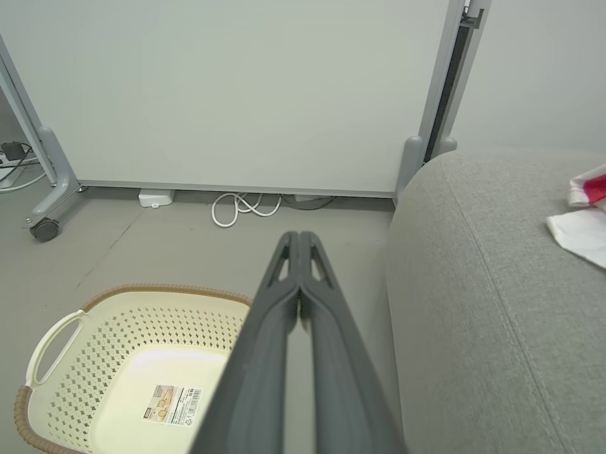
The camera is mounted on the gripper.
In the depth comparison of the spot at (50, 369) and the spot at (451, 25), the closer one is the spot at (50, 369).
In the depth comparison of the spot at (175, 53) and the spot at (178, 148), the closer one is the spot at (175, 53).
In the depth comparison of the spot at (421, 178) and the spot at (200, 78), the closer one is the spot at (421, 178).
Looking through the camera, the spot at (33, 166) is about 109.2 cm away.
